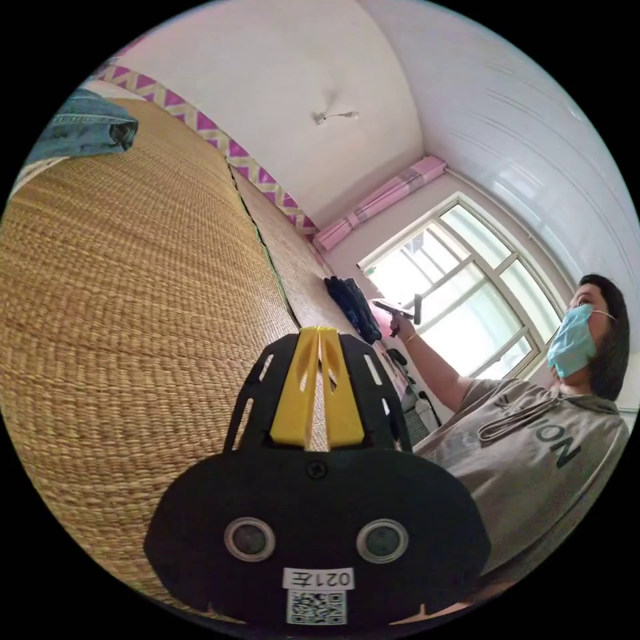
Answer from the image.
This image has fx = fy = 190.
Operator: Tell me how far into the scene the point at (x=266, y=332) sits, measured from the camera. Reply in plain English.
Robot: It's about 30.2cm away.
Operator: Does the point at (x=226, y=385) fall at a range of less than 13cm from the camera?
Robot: No.
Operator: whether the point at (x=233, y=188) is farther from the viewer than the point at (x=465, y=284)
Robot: No.
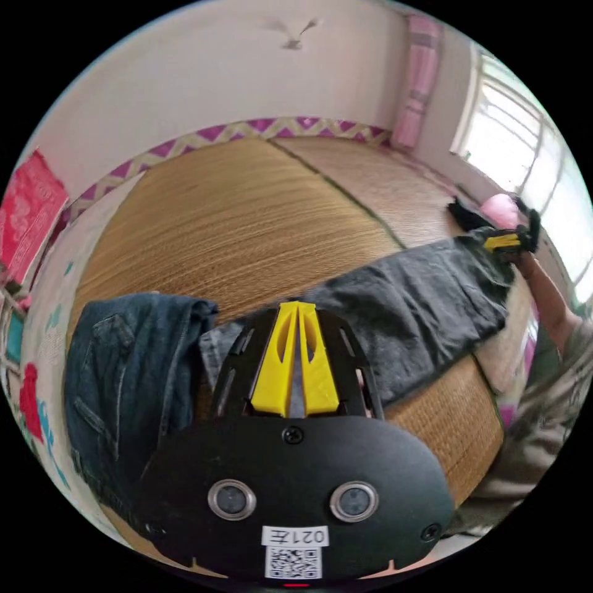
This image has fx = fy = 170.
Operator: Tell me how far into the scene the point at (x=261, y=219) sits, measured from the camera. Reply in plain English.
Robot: It's about 45.4cm away.
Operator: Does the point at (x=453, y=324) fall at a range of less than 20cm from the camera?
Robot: No.
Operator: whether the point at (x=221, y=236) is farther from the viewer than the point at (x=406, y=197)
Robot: No.
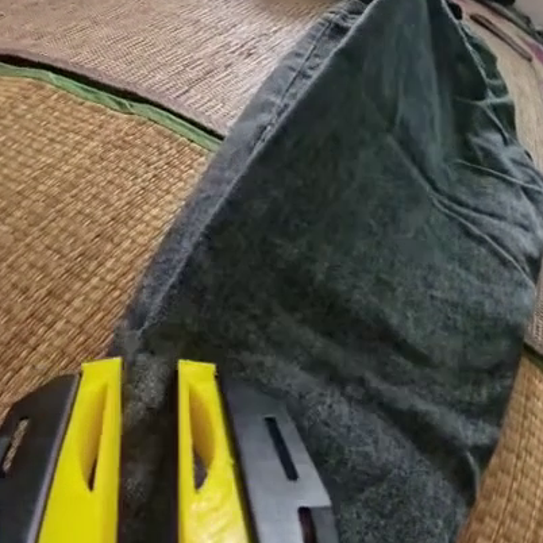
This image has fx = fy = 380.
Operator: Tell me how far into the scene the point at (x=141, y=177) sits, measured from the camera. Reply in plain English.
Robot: It's about 30.0cm away.
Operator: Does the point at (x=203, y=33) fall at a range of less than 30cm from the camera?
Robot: No.
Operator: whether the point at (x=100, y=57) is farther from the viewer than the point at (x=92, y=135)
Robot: Yes.
